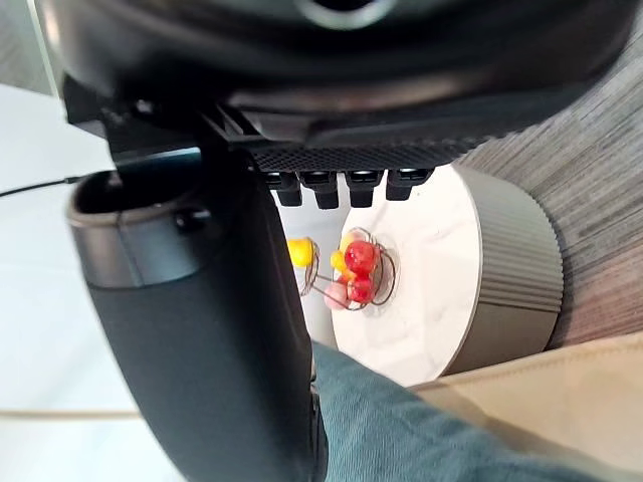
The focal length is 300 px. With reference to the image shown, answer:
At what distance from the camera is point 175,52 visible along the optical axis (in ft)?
0.141

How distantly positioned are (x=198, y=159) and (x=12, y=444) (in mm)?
998

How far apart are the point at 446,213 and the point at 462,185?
60mm

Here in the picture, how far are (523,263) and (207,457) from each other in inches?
26.04

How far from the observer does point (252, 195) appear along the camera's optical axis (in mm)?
59

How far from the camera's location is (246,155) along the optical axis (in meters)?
0.061

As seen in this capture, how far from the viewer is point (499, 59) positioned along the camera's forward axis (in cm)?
4.4

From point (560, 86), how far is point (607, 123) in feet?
2.609

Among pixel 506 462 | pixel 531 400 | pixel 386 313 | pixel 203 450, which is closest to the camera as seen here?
pixel 203 450

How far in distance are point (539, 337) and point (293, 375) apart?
27.77 inches

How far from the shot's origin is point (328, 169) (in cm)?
7.8

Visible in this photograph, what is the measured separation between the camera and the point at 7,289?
74.9cm

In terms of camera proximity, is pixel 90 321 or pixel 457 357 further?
pixel 90 321

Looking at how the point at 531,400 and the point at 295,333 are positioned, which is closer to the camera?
the point at 295,333

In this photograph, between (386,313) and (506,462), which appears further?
(386,313)

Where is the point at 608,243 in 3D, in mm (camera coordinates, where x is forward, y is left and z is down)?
(561, -523, -5)

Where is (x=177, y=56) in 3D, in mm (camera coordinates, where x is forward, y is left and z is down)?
(43, 22, -27)

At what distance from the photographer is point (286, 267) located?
0.067m

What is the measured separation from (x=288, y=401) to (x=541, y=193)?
2.701 feet

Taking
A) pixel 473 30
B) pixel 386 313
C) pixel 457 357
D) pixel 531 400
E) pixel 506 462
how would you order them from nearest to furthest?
1. pixel 473 30
2. pixel 506 462
3. pixel 531 400
4. pixel 457 357
5. pixel 386 313

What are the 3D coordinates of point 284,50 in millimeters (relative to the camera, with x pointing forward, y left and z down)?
(43, 6, -28)

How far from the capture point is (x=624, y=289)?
0.525 meters

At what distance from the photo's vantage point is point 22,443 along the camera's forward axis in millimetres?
642
